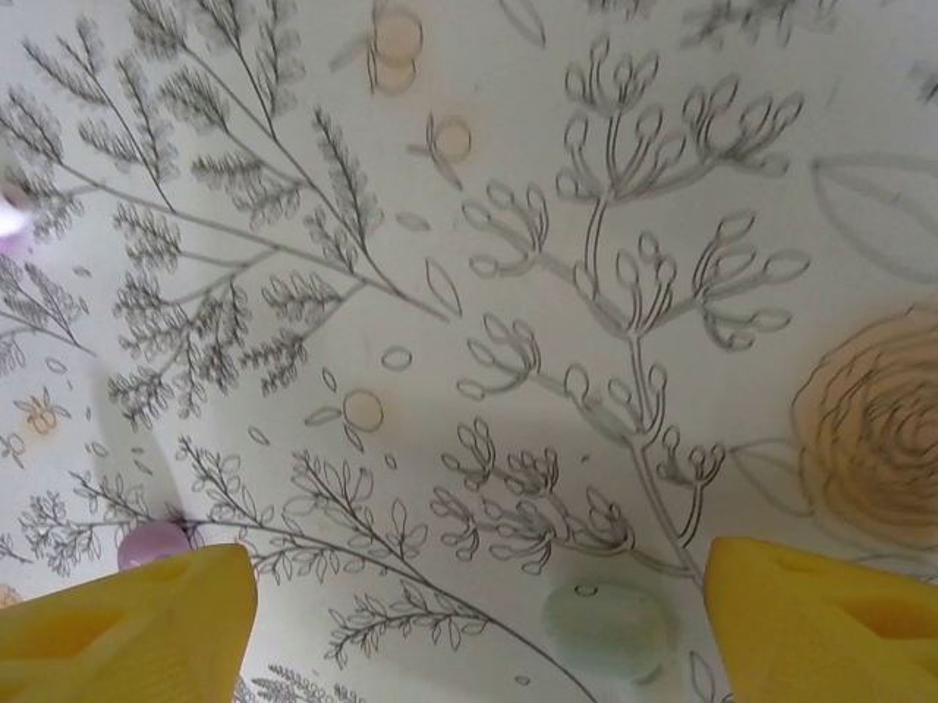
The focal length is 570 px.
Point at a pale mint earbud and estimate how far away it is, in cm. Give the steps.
Pixel: (608, 631)
Endpoints: (540, 623), (667, 636)
Size in pixels = √((667 − 540)² + (636 − 623)²) = 128 px
Real size ≈ 2.3 cm
Distance = focal length × real size / size in pixels = 570 × 2.3 / 128 = 10.2 cm
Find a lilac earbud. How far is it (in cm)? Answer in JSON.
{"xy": [154, 547], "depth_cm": 12.9}
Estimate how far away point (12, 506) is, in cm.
15.9
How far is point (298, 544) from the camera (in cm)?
12.9
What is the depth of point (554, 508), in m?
0.108
